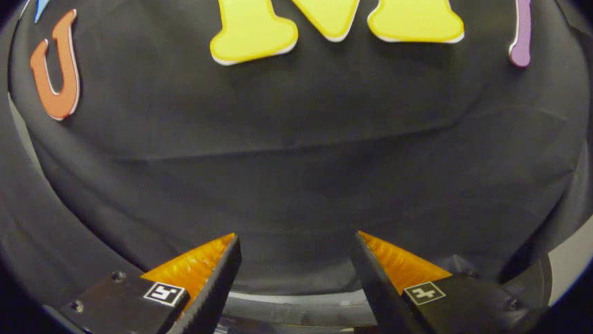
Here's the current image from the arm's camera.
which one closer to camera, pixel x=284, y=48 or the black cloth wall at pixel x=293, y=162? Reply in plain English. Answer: Pixel x=284, y=48 is closer to the camera.
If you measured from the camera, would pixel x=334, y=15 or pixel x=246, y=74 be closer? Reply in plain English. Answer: Pixel x=334, y=15 is nearer the lens.
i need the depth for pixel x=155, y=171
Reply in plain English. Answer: I'd estimate 0.420 m.
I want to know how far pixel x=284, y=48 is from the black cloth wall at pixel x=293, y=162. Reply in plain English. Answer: ~0.219 m
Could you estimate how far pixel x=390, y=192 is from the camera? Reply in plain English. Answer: The camera is 0.429 m from pixel x=390, y=192.
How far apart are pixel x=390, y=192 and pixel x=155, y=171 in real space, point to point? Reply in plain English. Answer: That's roughly 0.508 m.
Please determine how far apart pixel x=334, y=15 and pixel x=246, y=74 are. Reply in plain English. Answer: Straight line: 0.157 m.
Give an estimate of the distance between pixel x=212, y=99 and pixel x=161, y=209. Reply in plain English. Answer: My estimate is 0.388 m.
